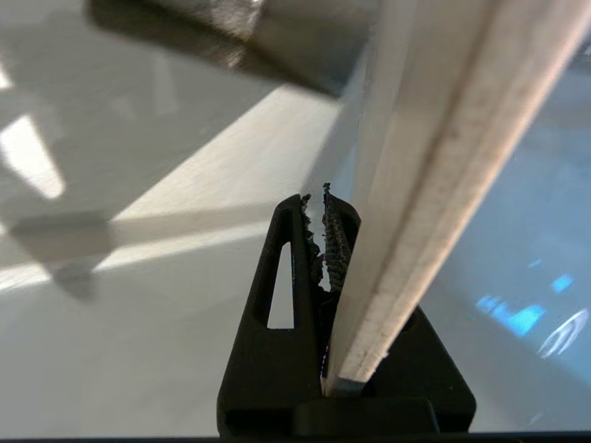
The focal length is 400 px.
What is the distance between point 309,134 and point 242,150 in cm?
13.0

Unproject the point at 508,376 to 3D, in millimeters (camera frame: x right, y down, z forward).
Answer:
(266, 195, 506)

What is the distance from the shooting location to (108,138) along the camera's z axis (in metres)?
0.309

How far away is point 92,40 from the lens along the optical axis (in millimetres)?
259

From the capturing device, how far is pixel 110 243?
32.4 cm

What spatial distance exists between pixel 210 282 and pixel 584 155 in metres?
0.531

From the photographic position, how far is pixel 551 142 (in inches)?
22.52

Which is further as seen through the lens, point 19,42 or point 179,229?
point 179,229

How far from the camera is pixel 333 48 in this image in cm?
58.4

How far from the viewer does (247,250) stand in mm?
429

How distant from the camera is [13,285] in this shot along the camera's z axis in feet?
0.855

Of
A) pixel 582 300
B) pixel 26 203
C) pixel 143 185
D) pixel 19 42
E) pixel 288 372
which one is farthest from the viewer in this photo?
pixel 582 300

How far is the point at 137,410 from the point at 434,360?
22.3cm

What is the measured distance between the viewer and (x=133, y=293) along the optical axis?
31.1 cm

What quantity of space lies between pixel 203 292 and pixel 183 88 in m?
0.178

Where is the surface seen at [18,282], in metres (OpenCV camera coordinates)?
(-0.189, 0.042, 0.262)

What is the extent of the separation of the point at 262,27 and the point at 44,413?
58.4 cm

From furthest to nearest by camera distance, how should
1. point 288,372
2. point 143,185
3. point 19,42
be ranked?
point 143,185 > point 19,42 > point 288,372

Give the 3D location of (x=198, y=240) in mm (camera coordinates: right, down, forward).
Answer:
(-96, 19, 387)

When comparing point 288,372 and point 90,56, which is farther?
point 90,56

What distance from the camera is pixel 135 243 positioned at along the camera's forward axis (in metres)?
0.337

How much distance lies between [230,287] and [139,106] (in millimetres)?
177

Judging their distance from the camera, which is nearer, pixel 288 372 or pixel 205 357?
pixel 288 372
